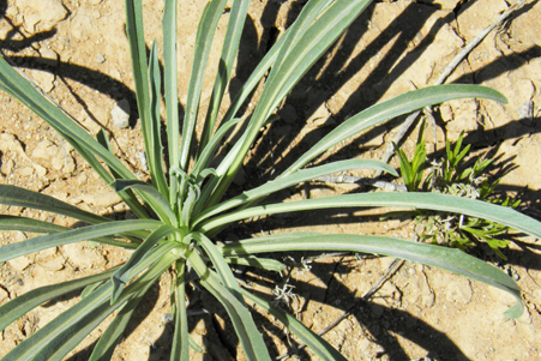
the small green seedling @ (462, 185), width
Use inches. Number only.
2.1
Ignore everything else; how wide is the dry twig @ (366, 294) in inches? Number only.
0.1
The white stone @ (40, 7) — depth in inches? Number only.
13.6
